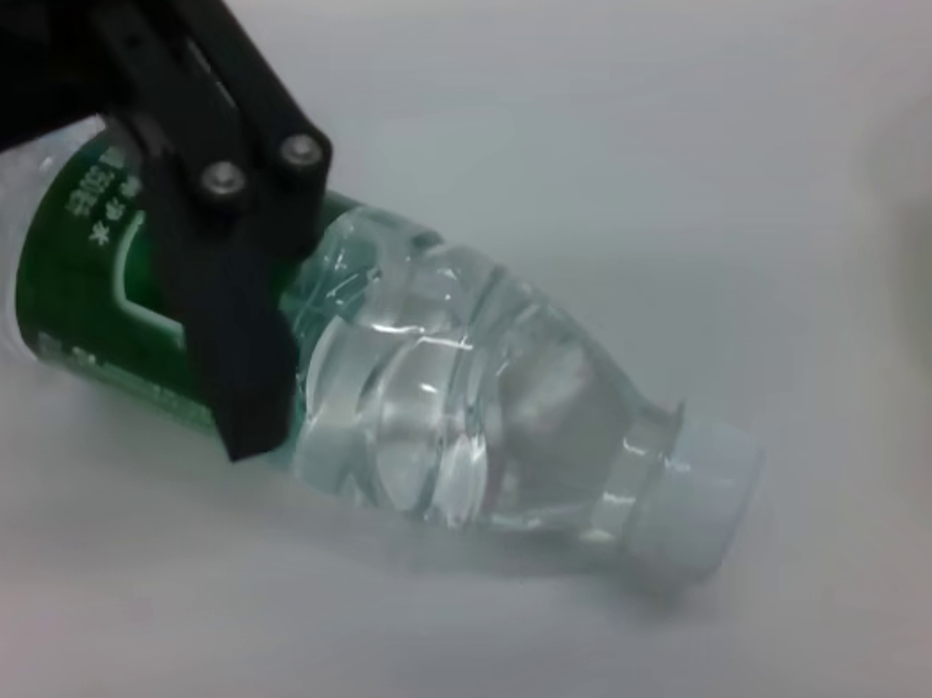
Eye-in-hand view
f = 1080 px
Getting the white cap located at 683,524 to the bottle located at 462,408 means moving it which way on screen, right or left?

left

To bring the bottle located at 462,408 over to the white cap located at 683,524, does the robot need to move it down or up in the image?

down

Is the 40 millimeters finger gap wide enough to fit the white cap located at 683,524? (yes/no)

yes

